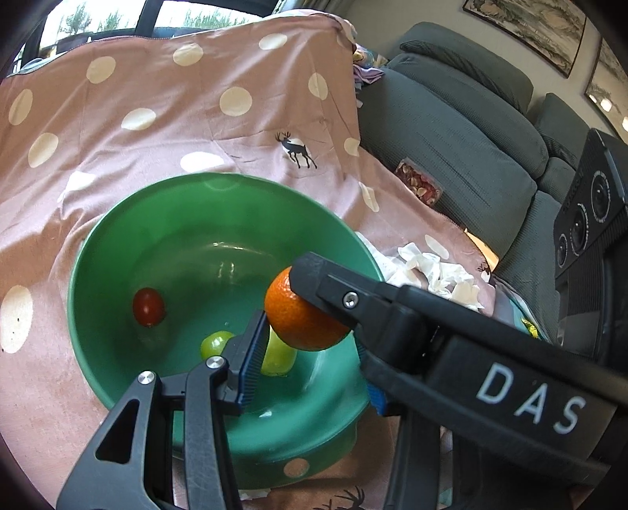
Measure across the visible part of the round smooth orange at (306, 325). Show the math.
True size ≈ 3.9 cm
Edges: (269, 286), (328, 347)
Apparent size = sqrt((328 - 269)^2 + (347 - 286)^2) = 85 px
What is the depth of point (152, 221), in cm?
15.6
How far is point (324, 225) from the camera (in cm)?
20.0
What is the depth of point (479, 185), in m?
0.49
